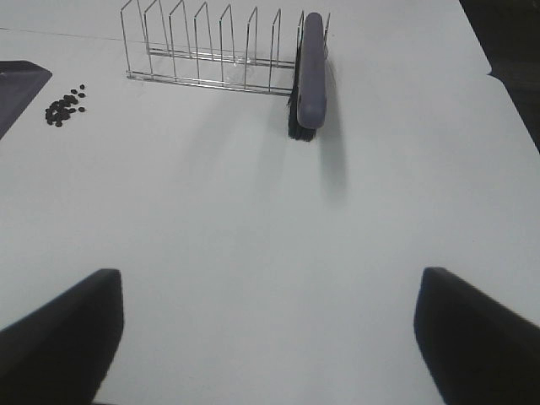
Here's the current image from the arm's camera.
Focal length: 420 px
claw tip to the brush @ (308,94) distance (millimetres) = 310
